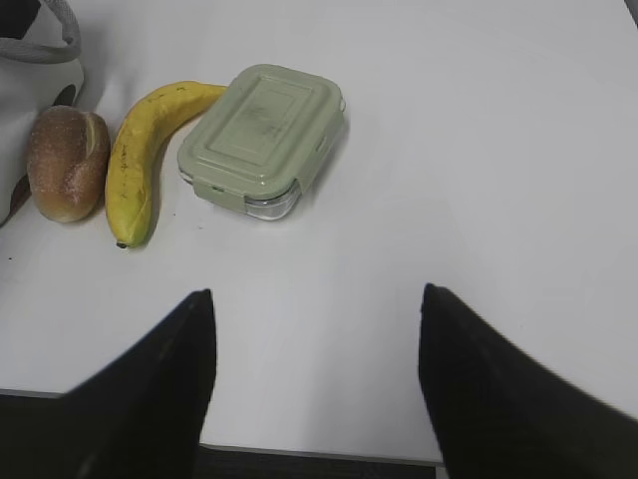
the lunch box at pixel (264,136) ↔ the point at (411,314) distance = 18 cm
the point at (89,293) distance from viewpoint = 39 cm
estimated 3D distance, the point at (611,129) to the point at (45,121) = 51 cm
the point at (411,314) vs the point at (434,196) farther = the point at (434,196)
depth order the point at (199,65) vs the lunch box at pixel (264,136) - farther = the point at (199,65)
the point at (581,244) range from camera = 40 cm
deeper object, the point at (45,121) vs the point at (611,129) = the point at (611,129)
